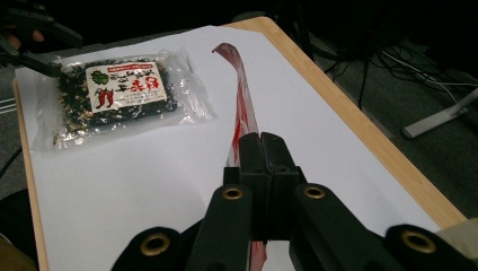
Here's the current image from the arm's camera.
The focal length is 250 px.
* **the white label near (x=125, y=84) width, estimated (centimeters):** 11.8
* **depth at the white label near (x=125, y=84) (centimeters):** 42.9
